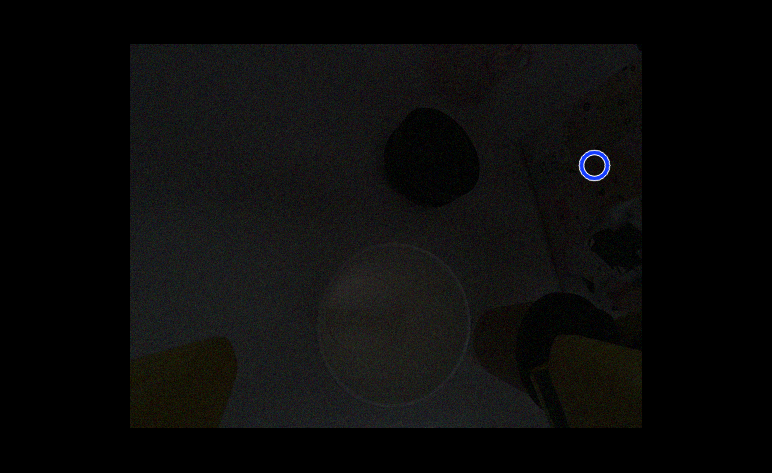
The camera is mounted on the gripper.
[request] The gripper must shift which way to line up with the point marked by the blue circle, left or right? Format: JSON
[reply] {"value": "right"}
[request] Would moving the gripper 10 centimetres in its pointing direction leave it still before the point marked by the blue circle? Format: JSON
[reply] {"value": true}
